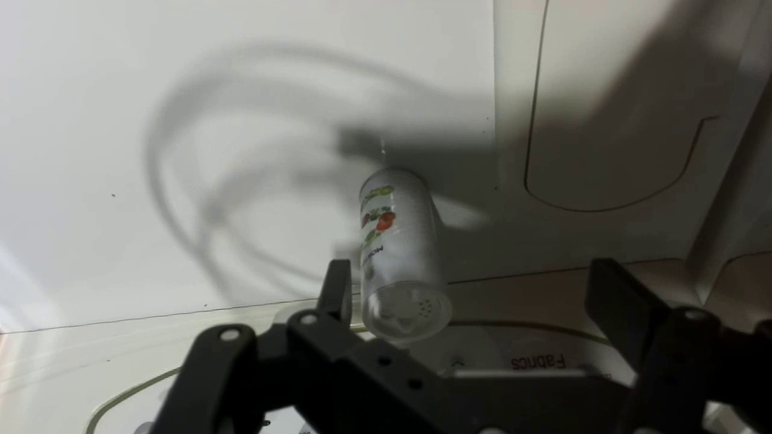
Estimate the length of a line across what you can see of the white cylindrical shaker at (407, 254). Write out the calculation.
Actual size ≈ 3.8 cm
Edge pixels: (360, 262), (439, 249)
Apparent size = √((439 - 360)² + (262 - 249)²) = 80 px
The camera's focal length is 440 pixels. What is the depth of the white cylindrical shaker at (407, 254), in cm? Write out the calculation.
Distance = focal length × actual size / apparent size = 440 × 3.8 / 80 = 20.9 cm
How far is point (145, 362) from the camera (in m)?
0.30
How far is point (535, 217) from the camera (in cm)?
27.2
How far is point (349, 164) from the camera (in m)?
0.24
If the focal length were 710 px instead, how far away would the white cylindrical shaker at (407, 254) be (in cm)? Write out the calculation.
Distance = focal length × actual size / apparent size = 710 × 3.8 / 80 = 33.7 cm
